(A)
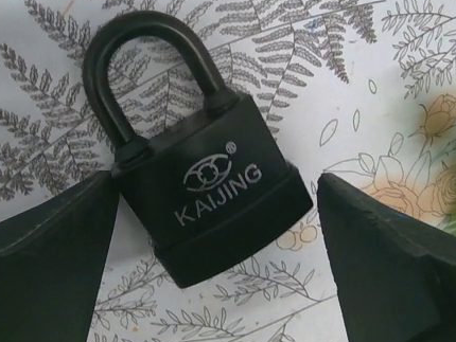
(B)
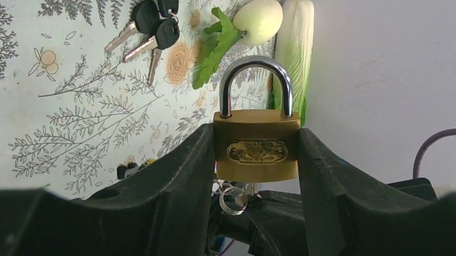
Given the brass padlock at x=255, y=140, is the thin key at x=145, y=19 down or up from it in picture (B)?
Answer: up
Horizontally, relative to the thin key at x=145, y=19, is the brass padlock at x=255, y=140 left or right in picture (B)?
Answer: right
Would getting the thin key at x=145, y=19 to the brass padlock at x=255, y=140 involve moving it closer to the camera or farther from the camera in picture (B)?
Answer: closer
